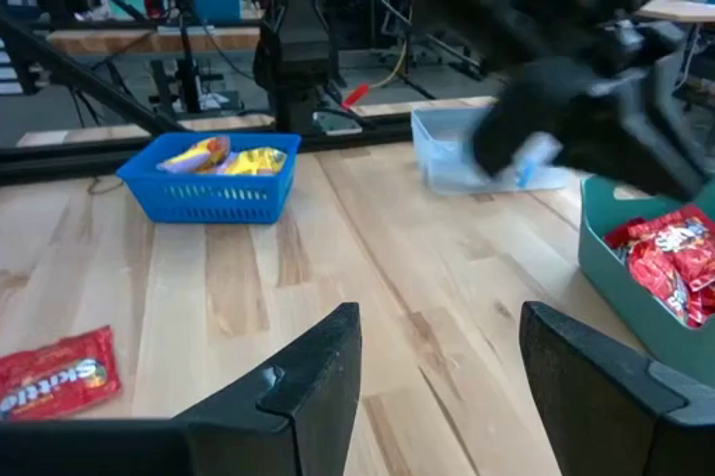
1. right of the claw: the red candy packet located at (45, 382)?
Nope
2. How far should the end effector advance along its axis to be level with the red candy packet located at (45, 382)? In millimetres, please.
About 132 mm
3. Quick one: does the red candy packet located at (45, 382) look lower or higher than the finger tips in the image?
Lower
